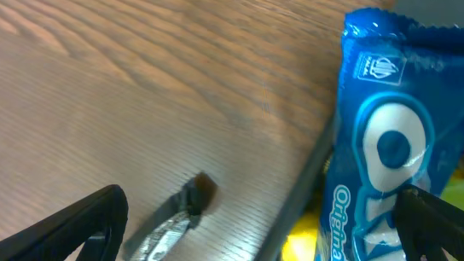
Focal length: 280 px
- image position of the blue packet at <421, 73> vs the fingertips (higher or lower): higher
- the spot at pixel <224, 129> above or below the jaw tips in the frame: above
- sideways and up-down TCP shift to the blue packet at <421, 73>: right: 5.5 cm / up: 4.2 cm
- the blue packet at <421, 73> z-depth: 9.4 cm
